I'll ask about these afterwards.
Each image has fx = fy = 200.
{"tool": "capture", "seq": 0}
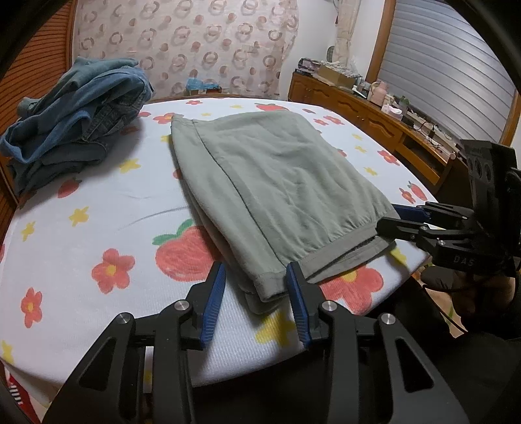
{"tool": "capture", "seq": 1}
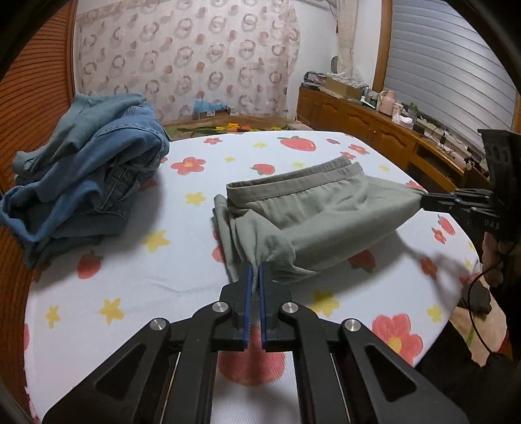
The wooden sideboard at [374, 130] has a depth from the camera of 49.1in.
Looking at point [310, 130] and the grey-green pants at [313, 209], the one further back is point [310, 130].
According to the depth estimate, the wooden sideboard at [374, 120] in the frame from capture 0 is 46.6in from the camera.
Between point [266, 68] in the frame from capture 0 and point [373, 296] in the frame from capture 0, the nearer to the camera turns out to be point [373, 296] in the frame from capture 0.
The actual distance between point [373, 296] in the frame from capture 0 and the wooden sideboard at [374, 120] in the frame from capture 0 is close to 60.9in.
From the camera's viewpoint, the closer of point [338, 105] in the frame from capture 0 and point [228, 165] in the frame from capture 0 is point [228, 165] in the frame from capture 0.
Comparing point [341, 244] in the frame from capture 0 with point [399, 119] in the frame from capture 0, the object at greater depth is point [399, 119] in the frame from capture 0.
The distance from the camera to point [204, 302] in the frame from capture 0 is 3.2in.
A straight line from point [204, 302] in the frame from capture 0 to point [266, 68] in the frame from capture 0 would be 90.9in long.
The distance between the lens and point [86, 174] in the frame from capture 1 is 4.9in.
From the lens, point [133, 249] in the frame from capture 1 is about 6.8in away.
